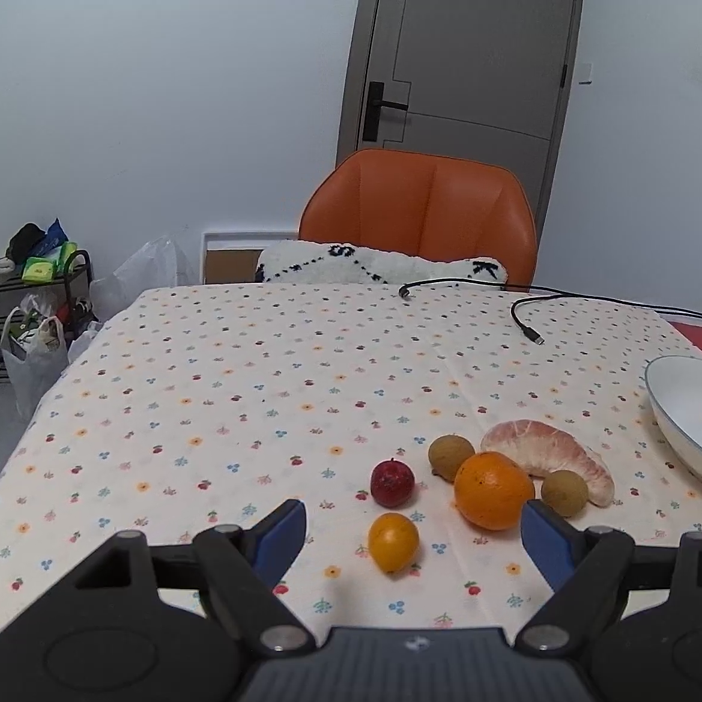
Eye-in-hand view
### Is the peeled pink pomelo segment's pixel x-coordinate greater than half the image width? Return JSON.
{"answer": "yes"}

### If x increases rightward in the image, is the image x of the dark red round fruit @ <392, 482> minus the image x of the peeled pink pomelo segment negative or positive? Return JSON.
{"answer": "negative"}

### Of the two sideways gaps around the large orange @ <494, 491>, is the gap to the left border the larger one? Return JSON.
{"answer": "yes"}

